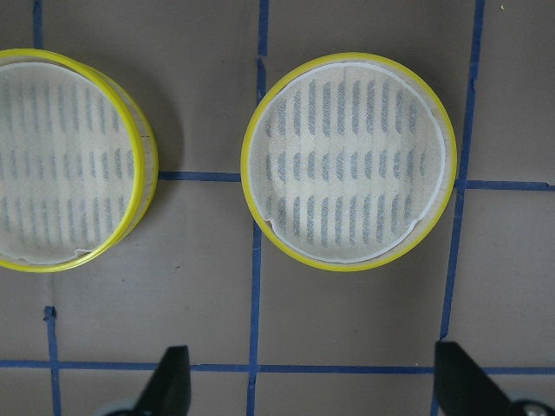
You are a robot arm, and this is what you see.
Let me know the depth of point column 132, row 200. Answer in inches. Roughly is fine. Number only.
16

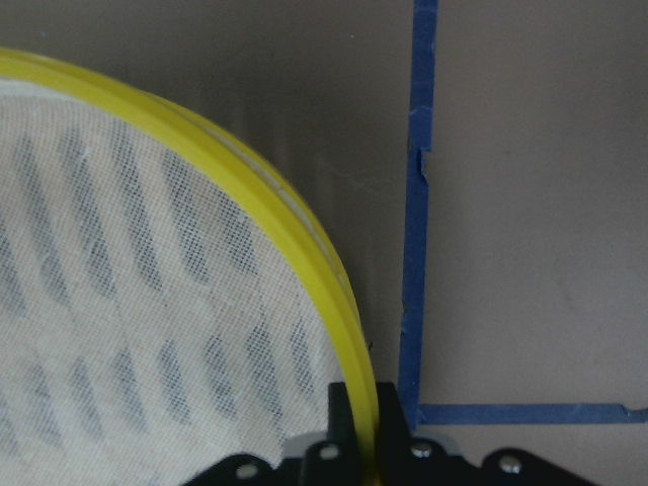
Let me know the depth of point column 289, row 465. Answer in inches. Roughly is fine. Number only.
5

